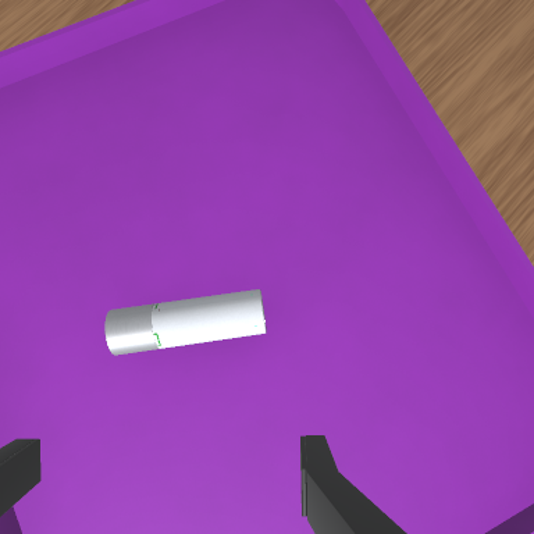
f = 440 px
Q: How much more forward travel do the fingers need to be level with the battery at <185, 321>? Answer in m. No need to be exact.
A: 0.07 meters.
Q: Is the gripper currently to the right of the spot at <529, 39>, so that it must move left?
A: No.
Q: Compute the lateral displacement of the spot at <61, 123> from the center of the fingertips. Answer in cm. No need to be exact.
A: 9 centimeters left.
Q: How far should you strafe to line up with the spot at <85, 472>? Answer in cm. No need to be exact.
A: 6 centimeters left.
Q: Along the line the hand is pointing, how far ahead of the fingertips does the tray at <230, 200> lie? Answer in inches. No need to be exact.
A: 4 inches.
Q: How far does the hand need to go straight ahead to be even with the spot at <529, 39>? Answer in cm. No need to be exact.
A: 14 centimeters.
